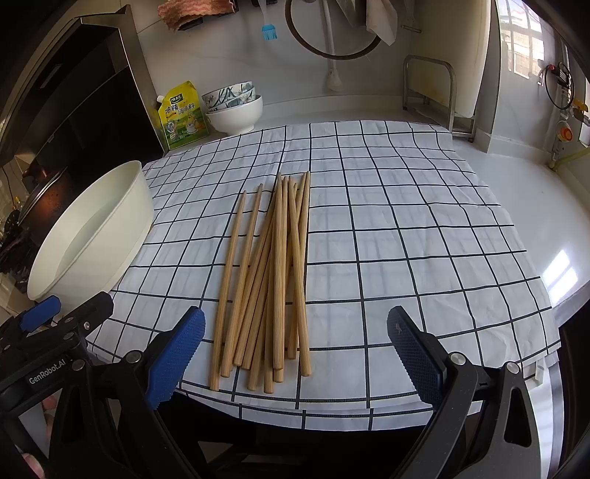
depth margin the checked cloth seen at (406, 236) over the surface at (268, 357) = 61 millimetres
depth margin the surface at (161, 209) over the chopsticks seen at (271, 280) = 131 millimetres
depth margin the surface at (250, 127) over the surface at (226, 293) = 272 millimetres
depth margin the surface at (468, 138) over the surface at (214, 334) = 176 millimetres
